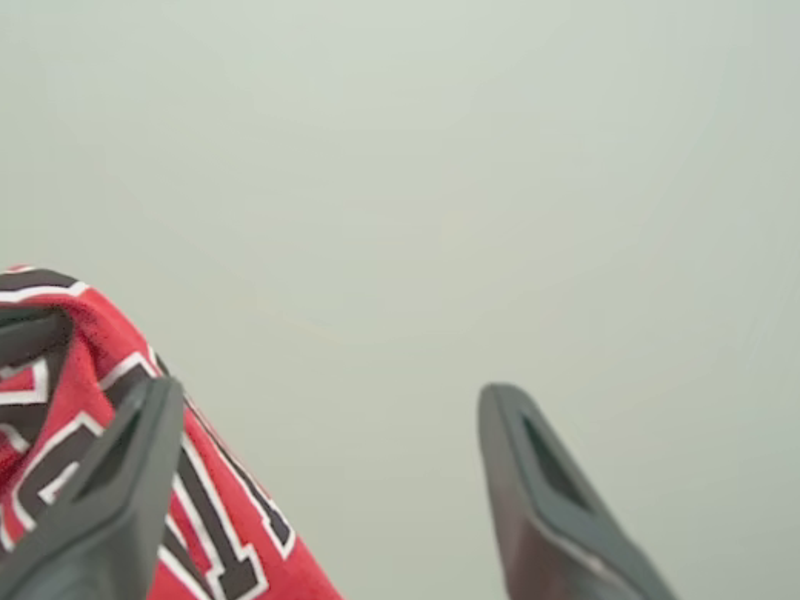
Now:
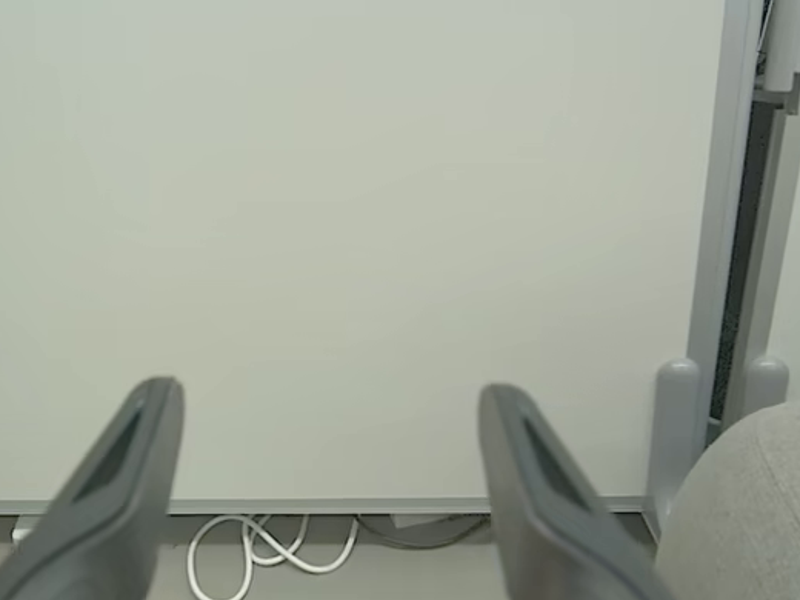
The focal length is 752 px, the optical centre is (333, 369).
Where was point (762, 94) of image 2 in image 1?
out of view
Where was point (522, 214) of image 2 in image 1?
[718, 465]
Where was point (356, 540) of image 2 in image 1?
out of view
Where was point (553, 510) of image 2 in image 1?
on the gripper
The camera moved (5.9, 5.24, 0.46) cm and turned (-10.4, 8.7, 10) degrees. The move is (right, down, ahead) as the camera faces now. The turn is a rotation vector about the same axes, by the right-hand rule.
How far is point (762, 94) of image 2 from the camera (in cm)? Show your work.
Match in image 1: out of view, so can't triangulate
Estimated depth: about 61.6 cm
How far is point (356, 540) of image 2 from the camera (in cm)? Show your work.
Match in image 1: out of view, so can't triangulate
Estimated depth: about 89.6 cm
